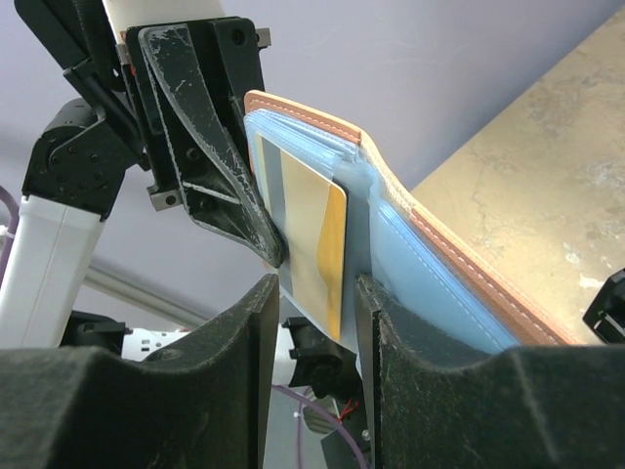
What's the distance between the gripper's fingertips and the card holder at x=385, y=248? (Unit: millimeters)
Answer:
39 mm
